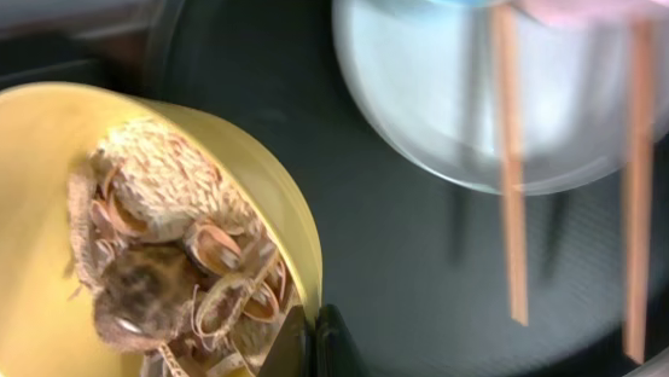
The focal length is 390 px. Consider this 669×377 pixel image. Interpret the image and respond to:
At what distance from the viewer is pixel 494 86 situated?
0.229 m

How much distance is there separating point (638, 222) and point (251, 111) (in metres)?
0.244

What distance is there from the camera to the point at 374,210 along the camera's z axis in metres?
0.249

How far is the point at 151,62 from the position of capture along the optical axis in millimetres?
227

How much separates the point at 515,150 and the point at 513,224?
0.152 ft

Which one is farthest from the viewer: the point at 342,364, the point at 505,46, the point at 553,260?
the point at 553,260

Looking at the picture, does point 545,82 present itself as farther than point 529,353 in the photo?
No

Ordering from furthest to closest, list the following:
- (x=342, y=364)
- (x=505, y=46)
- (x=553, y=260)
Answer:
(x=553, y=260) → (x=505, y=46) → (x=342, y=364)

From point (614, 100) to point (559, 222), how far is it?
0.249 ft

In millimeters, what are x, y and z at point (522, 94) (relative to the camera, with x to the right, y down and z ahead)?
(108, -54, 229)

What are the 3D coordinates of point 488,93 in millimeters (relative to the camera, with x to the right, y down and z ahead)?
(89, -55, 230)

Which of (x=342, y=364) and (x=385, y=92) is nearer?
(x=342, y=364)

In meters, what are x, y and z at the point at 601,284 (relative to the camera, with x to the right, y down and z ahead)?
(0.168, 0.060, 0.251)

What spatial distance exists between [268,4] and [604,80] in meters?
0.197

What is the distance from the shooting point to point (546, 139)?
23.3 cm

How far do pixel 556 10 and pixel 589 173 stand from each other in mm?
96

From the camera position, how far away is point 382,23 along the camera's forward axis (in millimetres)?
224

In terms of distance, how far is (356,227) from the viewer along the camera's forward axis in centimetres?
25.2

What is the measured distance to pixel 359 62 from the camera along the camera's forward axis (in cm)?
22.7

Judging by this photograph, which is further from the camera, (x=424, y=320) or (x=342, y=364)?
(x=424, y=320)

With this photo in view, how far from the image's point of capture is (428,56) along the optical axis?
0.227 metres

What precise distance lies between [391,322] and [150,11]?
245mm

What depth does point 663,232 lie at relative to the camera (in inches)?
9.55
